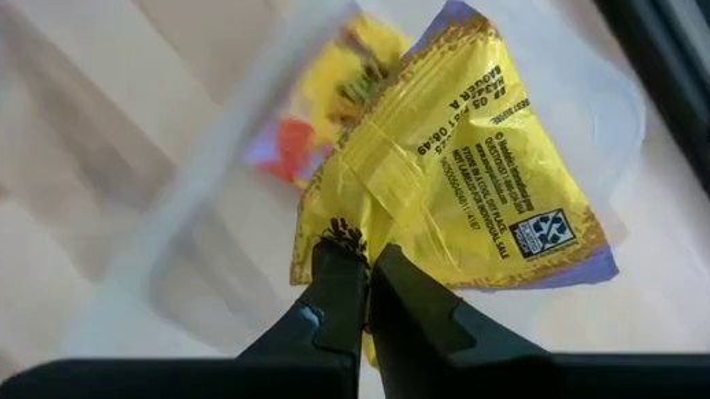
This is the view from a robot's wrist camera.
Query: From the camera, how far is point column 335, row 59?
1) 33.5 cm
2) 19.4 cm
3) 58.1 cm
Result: 2
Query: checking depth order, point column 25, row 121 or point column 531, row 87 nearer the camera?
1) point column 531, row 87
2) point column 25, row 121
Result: 2
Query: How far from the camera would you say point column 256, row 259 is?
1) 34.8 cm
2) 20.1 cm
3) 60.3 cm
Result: 2
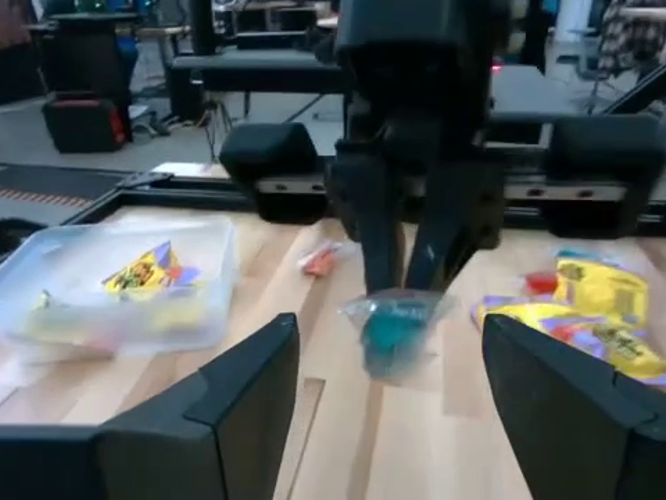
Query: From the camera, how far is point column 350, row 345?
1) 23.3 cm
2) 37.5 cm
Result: 2
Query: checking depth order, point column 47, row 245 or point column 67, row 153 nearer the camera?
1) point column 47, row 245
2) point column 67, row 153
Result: 1
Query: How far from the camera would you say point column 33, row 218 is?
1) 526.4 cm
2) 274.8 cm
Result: 2
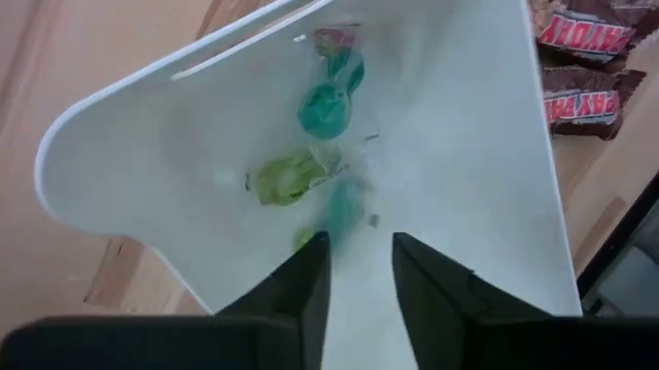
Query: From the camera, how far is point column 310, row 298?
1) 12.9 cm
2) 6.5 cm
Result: 2
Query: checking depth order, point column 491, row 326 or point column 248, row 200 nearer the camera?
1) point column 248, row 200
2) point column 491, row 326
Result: 2
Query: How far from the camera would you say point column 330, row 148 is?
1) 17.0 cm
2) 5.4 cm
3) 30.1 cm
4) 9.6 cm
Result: 1
